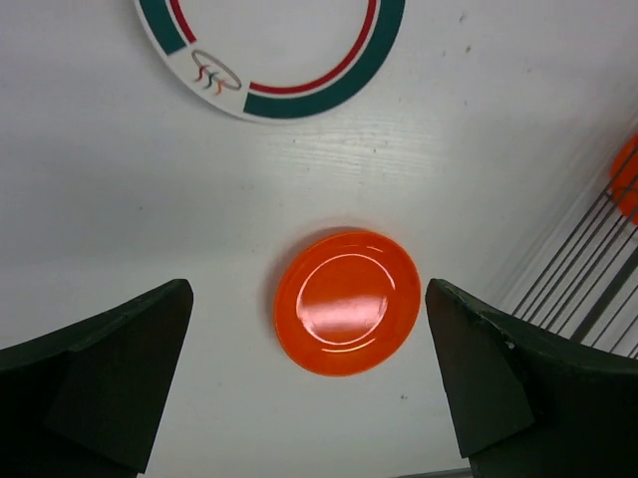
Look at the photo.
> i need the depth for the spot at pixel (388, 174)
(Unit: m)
It's about 0.362 m away.
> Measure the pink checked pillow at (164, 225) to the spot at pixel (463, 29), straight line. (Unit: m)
This photo doesn't show any pink checked pillow.
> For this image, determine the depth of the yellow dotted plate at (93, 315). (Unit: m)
I can't spot any yellow dotted plate.
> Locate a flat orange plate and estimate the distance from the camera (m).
(346, 302), 0.384 m
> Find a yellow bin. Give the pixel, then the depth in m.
The camera can't see the yellow bin from here.
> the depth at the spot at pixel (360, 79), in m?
0.309 m.
